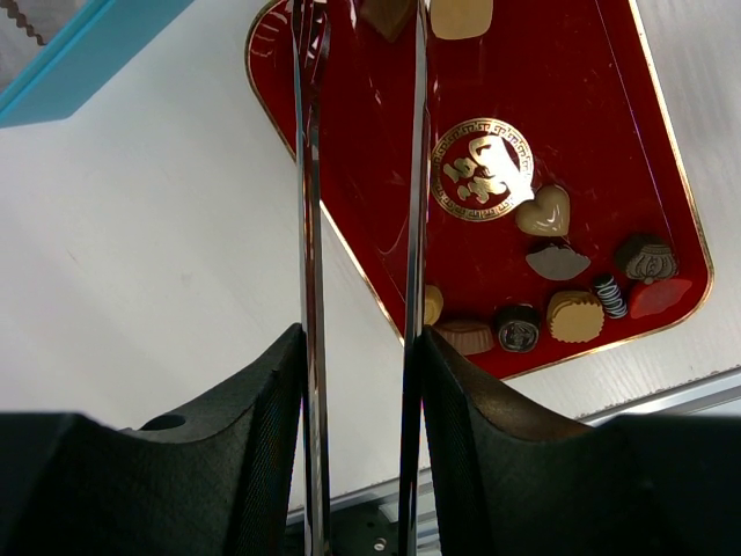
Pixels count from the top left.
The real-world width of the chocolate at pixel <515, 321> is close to 2.5 cm.
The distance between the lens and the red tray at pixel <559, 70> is 21.7 cm.
